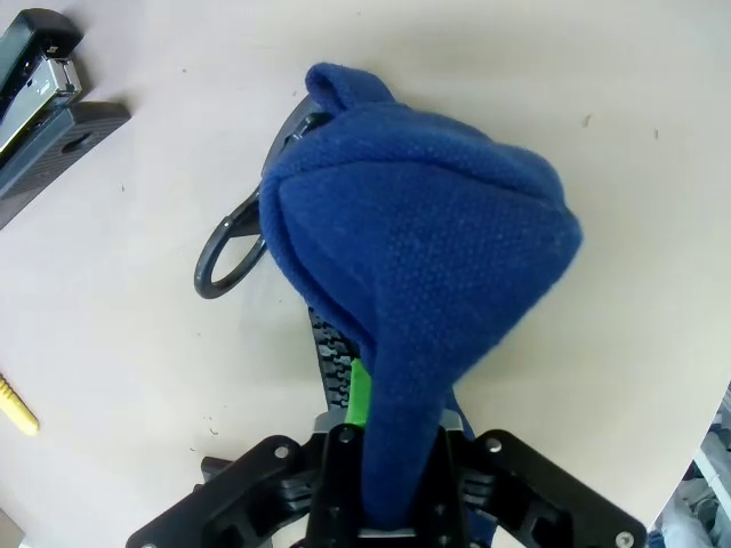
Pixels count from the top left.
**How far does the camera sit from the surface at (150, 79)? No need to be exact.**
5 in.

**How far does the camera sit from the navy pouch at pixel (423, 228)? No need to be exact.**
3 in.

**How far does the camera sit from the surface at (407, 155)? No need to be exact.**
3 in.

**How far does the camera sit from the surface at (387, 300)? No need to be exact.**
3 in.

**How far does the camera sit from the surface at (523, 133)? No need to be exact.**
5 in.

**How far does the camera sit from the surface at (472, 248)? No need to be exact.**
3 in.

